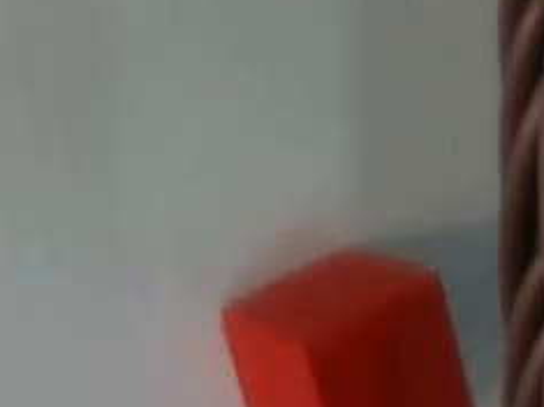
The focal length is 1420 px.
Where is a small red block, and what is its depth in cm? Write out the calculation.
Location: (350, 366)
Edge pixels: (244, 402), (453, 332)
Apparent size = √((453 - 244)² + (402 - 332)²) = 220 px
True size ≈ 3.9 cm
Distance = focal length · true size / apparent size = 1420 · 3.9 / 220 = 25.2 cm
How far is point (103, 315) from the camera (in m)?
0.25
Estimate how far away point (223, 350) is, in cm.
25.7
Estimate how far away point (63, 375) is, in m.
0.24
